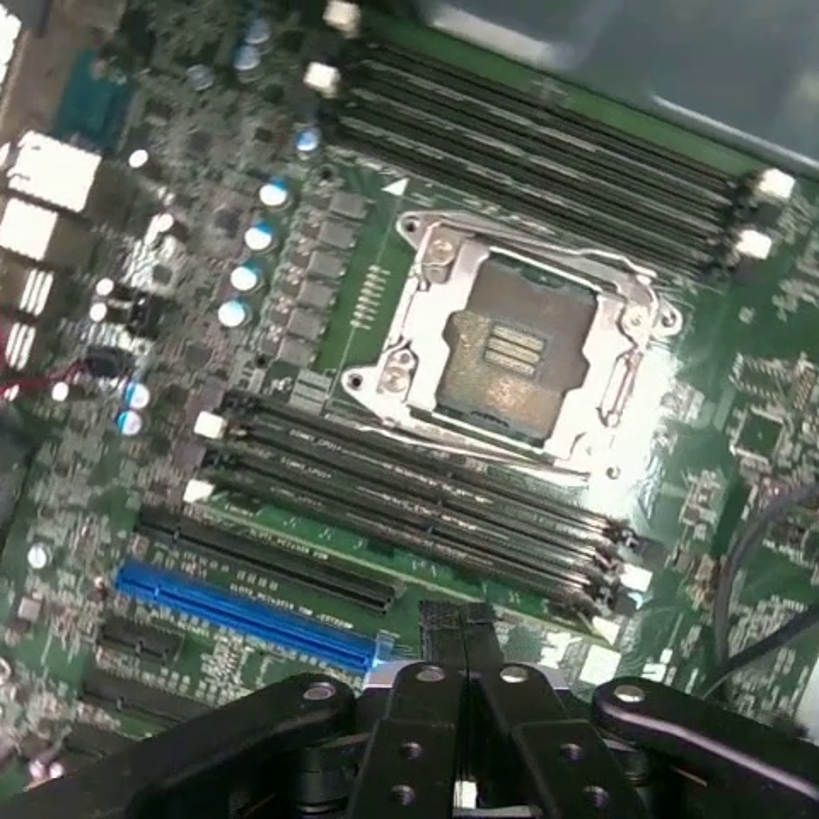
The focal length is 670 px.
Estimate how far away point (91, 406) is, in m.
0.227
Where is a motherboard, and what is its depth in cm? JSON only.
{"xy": [429, 323], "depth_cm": 22.1}
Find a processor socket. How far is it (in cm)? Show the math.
Position in the image: (521, 333)
Endpoints: (396, 311), (632, 378)
Size in pixels = √((632 - 396)² + (378 - 311)²) = 245 px
Actual size ≈ 8.3 cm
Depth = focal length · actual size / size in pixels = 670 · 8.3 / 245 = 22.7 cm
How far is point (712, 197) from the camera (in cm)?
22.6
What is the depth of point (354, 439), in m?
0.226
